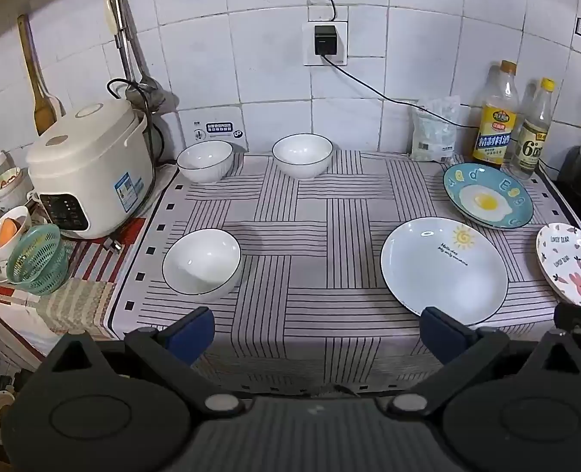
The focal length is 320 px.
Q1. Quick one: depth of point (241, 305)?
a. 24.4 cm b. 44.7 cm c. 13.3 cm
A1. b

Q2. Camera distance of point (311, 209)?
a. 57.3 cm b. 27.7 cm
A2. a

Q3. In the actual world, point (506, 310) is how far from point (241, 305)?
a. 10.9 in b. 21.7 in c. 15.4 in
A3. c

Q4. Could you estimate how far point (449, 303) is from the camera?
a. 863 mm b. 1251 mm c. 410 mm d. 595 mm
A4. c

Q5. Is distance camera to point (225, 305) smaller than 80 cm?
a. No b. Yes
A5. b

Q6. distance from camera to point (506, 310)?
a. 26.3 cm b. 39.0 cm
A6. b

